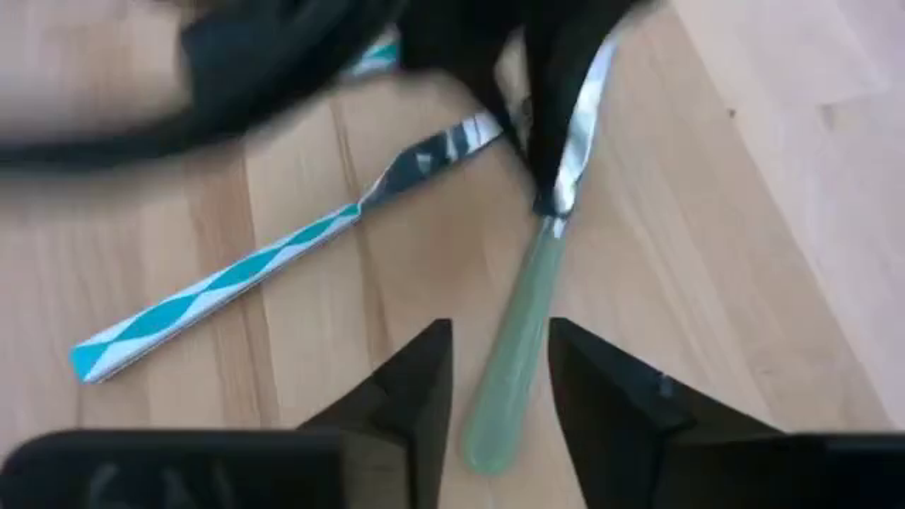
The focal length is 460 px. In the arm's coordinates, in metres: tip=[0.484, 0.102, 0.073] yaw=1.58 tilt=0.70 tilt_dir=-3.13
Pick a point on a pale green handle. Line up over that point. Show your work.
Pale green handle: pixel (505, 371)
Where the gripper would land: (483, 366)
Error right in the picture ≈ 0.008 m
Error up in the picture ≈ -0.001 m
Picture right, in the arm's axes = (cos(yaw), sin(yaw)) = (cos(1.58), sin(1.58)) = (-0.009, 1.000)
Picture up, in the arm's axes = (-sin(yaw), cos(yaw)) = (-1.000, -0.009)
Move = error right × picture right + error up × picture up = 0.008 × (-0.009, 1.000) + (-0.001) × (-1.000, -0.009) = (0.001, 0.008) m
New position = tip + move = (0.484, 0.102) + (0.001, 0.008) = (0.485, 0.110) m
Length of the move = √(0.001² + 0.008²) = 0.008 m
Lined up before the move (within 0.02 m)? 0.008 < 0.02, so yes
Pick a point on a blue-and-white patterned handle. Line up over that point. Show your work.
Blue-and-white patterned handle: pixel (212, 306)
Where the gripper would land: (483, 366)
Error right in the picture ≈ -0.108 m
Error up in the picture ≈ 0.022 m
Picture right, in the arm's axes = (cos(yaw), sin(yaw)) = (cos(1.58), sin(1.58)) = (-0.009, 1.000)
Picture up, in the arm's axes = (-sin(yaw), cos(yaw)) = (-1.000, -0.009)
Move = error right × picture right + error up × picture up = -0.108 × (-0.009, 1.000) + 0.022 × (-1.000, -0.009) = (-0.021, -0.108) m
New position = tip + move = (0.484, 0.102) + (-0.021, -0.108) = (0.463, -0.006) m
Length of the move = √((-0.021)² + (-0.108)²) = 0.110 m
Lined up before the move (within 0.02 m)? 0.110 ≥ 0.02, so no
